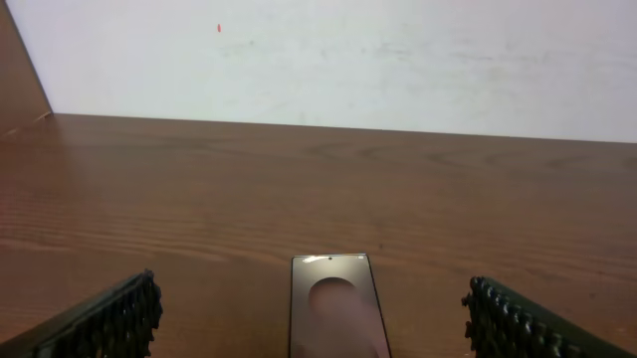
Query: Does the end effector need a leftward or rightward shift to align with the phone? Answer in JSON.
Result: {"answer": "right"}
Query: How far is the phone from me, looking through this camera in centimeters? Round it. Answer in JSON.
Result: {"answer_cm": 27}
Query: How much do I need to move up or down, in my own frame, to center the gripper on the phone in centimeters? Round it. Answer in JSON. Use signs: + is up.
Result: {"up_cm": -16}
